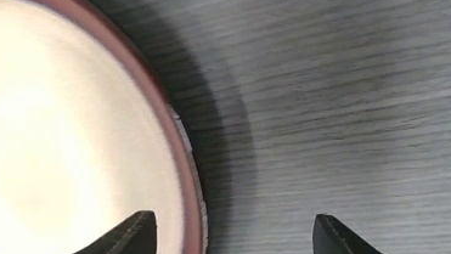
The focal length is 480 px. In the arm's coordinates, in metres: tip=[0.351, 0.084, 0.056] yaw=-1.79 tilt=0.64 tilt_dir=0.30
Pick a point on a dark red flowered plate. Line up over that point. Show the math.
Dark red flowered plate: at (13, 129)
Going straight down, the gripper lands at: (272, 181)
Error right in the picture ≈ -0.118 m
Error up in the picture ≈ 0.013 m
Picture right, in the arm's axes = (cos(yaw), sin(yaw)) = (cos(-1.79), sin(-1.79)) = (-0.217, -0.976)
Picture up, in the arm's axes = (-sin(yaw), cos(yaw)) = (0.976, -0.217)
Move = error right × picture right + error up × picture up = -0.118 × (-0.217, -0.976) + 0.013 × (0.976, -0.217) = (0.038, 0.112) m
Goal = tip + move = (0.351, 0.084) + (0.038, 0.112) = (0.389, 0.196) m
Length of the move = √(0.038² + 0.112²) = 0.118 m
Lined up to begin with (within 0.02 m)? 0.118 ≥ 0.02, so no
